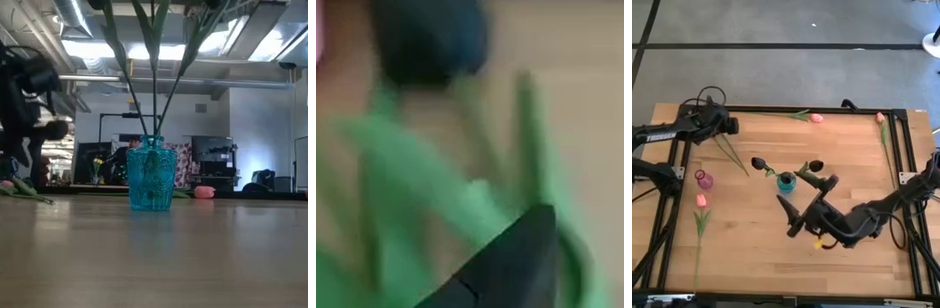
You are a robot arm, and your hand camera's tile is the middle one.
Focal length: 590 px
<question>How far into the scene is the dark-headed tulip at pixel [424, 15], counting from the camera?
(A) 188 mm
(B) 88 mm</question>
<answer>A</answer>
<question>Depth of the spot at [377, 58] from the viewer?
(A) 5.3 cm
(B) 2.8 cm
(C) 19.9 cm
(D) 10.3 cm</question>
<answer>C</answer>
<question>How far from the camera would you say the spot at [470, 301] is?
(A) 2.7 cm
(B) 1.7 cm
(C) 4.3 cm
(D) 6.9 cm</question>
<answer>D</answer>
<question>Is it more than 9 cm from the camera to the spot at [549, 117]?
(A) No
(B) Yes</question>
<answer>B</answer>
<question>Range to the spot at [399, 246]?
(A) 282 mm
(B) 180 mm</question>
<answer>B</answer>
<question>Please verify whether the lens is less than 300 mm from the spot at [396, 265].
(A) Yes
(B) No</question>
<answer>A</answer>
